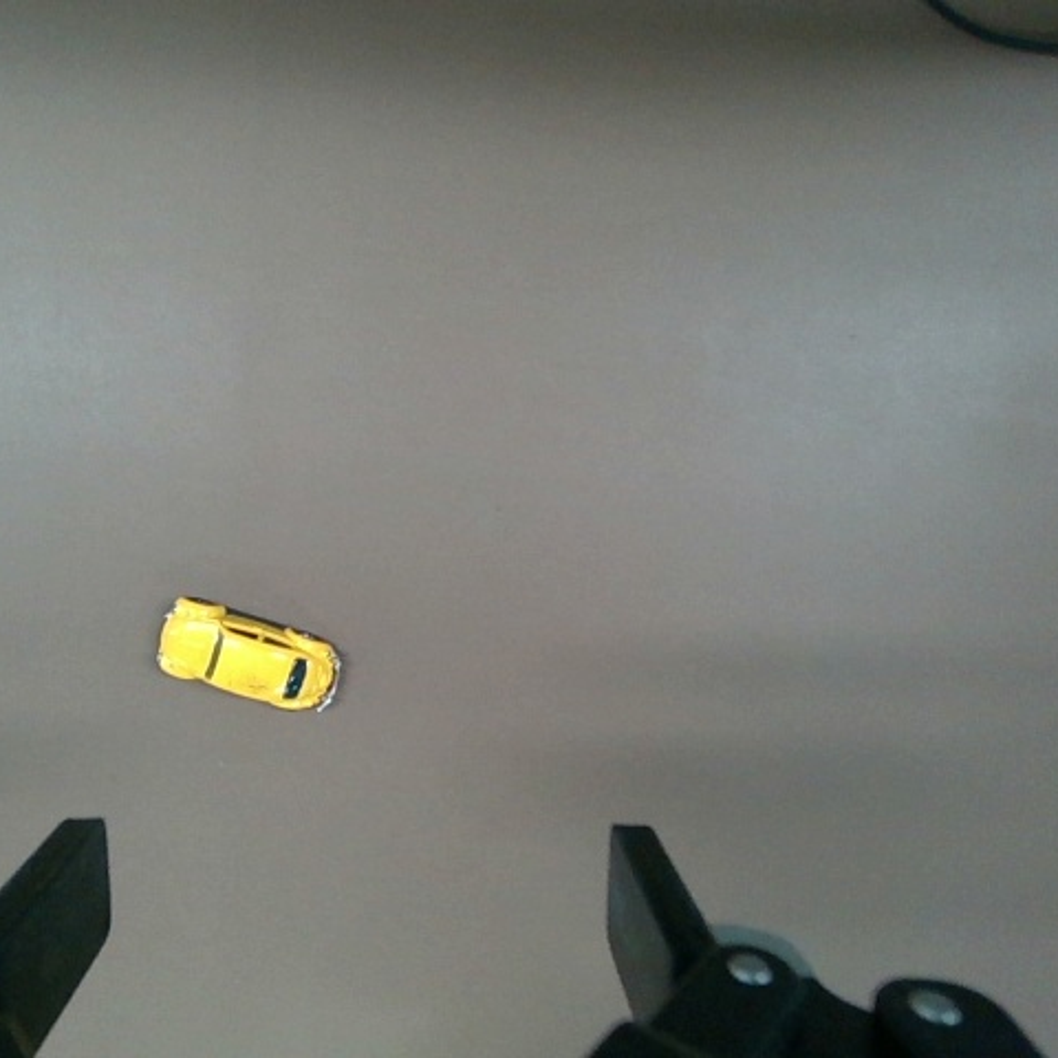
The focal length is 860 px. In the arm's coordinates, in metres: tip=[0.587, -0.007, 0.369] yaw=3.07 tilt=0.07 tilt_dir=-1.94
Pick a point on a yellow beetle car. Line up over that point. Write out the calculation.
Yellow beetle car: at (212, 644)
Where the gripper would land: (388, 596)
Error right in the picture ≈ -0.103 m
Error up in the picture ≈ -0.022 m
Picture right, in the arm's axes = (cos(yaw), sin(yaw)) = (cos(3.07), sin(3.07)) = (-0.997, 0.072)
Picture up, in the arm's axes = (-sin(yaw), cos(yaw)) = (-0.072, -0.997)
Move = error right × picture right + error up × picture up = -0.103 × (-0.997, 0.072) + (-0.022) × (-0.072, -0.997) = (0.104, 0.015) m
Target = tip + move = (0.587, -0.007) + (0.104, 0.015) = (0.691, 0.008) m
Distance to move = √(0.104² + 0.015²) = 0.105 m
Lined up before moving (within 0.02 m)? 0.105 ≥ 0.02, so no
